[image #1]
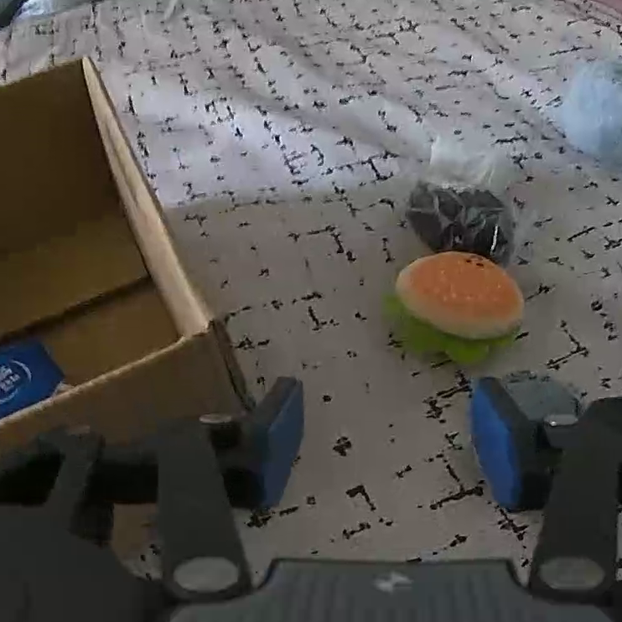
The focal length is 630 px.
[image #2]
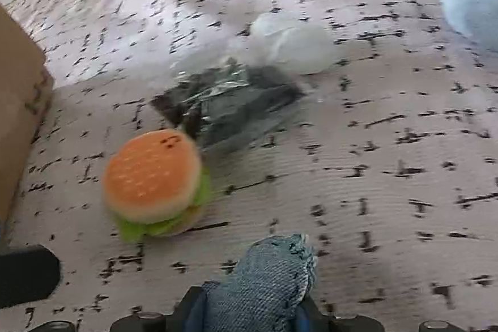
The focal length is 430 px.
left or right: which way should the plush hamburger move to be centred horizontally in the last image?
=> right
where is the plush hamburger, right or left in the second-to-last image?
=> right
